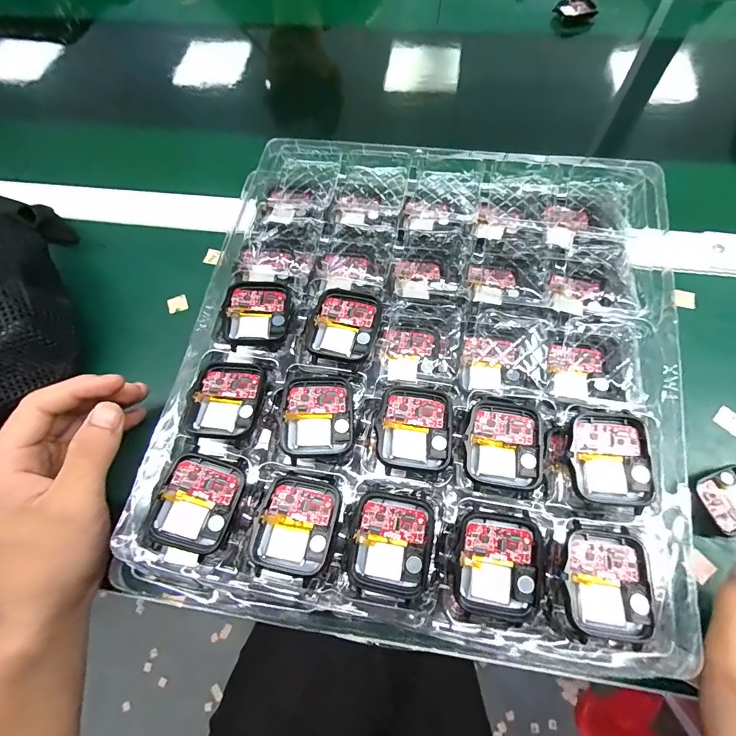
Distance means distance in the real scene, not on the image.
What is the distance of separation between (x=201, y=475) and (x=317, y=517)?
62mm

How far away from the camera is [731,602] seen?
18.4 centimetres

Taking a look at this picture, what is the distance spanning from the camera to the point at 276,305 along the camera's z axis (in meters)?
0.240

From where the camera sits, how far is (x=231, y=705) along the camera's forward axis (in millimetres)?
335

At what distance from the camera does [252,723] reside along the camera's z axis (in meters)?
0.326

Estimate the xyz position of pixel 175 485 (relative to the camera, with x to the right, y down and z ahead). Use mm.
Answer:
(-94, 58, 194)

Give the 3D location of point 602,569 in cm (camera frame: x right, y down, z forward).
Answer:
(10.7, 9.2, 17.4)

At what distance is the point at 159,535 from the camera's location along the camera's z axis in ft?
0.620

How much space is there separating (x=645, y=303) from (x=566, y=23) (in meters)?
0.479

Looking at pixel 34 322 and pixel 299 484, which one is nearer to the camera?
pixel 299 484

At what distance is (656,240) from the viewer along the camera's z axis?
343mm

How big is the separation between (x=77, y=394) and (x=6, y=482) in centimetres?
5.6

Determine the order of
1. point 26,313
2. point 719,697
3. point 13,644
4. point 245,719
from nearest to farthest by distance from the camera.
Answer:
point 719,697 < point 13,644 < point 26,313 < point 245,719

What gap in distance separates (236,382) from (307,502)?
76 mm

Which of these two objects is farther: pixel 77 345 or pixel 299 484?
pixel 77 345

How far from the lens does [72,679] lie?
9.46 inches

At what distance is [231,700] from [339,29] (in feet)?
4.498

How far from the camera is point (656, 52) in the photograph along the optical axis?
0.562m

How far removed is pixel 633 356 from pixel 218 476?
0.757 feet

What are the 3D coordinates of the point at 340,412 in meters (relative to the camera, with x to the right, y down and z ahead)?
(-0.014, 0.024, 0.209)

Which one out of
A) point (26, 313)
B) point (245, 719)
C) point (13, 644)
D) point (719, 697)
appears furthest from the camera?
point (245, 719)

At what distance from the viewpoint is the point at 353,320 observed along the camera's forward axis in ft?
0.737

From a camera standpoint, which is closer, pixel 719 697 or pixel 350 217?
pixel 719 697
